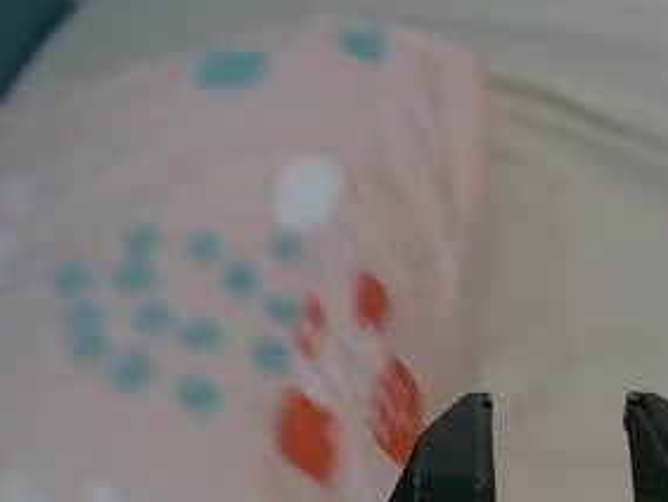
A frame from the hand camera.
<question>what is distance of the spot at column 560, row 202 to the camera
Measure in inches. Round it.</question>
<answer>~22 inches</answer>
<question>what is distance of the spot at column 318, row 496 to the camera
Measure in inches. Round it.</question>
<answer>~12 inches</answer>
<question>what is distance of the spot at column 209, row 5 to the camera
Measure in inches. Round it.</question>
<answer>~35 inches</answer>
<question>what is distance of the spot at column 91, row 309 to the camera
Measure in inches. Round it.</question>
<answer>~14 inches</answer>
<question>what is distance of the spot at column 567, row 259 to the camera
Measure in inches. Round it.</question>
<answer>~20 inches</answer>
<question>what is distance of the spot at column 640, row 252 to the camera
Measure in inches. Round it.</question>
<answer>~20 inches</answer>
